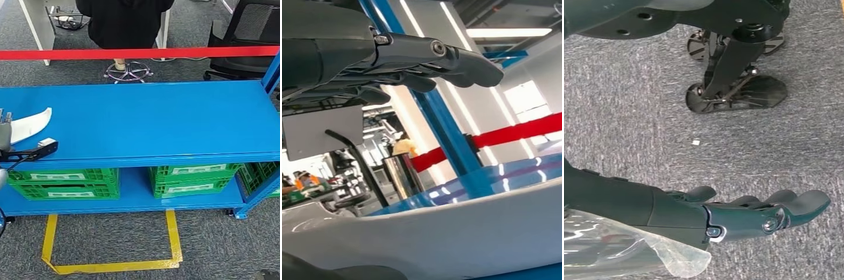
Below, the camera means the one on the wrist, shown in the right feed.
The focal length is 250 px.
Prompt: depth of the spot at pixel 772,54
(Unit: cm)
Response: 29.4 cm from the camera.

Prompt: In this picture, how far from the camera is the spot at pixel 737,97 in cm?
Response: Its depth is about 28.4 cm.

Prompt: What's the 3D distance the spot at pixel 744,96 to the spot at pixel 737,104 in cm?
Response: Roughly 1.3 cm in a straight line.

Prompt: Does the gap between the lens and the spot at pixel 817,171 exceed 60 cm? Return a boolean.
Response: False

